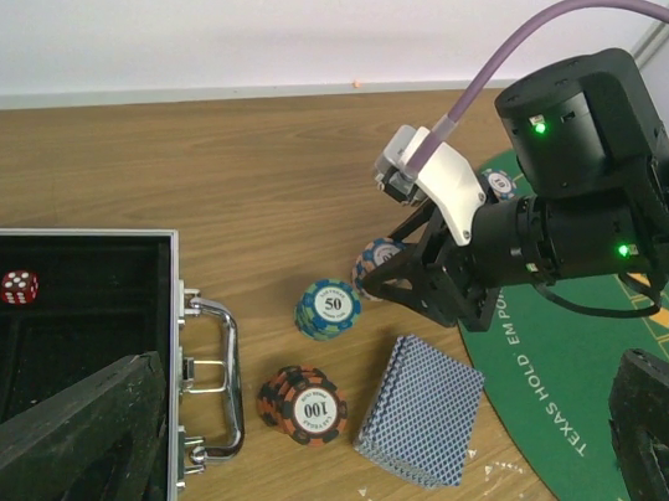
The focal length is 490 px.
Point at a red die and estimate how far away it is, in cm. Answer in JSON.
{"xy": [19, 287], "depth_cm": 30.0}
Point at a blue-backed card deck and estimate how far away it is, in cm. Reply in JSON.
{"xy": [420, 408], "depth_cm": 33.1}
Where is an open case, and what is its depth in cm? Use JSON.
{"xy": [72, 315], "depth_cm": 30.3}
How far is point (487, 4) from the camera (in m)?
0.593
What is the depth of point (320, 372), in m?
0.317
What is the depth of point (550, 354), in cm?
42.5
